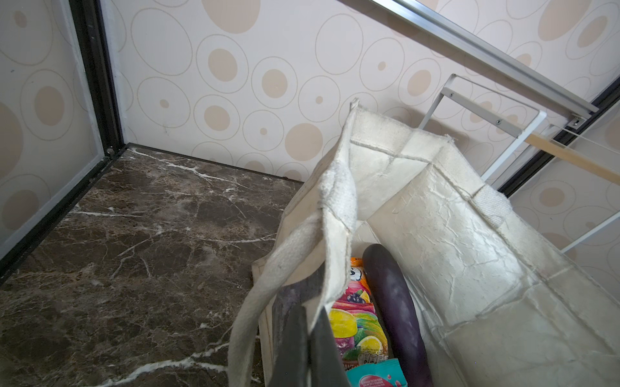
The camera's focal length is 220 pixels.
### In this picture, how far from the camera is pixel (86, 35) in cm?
37.3 cm

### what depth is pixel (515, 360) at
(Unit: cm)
20.5 cm

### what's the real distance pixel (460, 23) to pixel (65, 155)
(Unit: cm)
82.8 cm

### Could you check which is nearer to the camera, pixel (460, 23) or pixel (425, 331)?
pixel (425, 331)

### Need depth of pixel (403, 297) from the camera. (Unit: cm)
27.9 cm

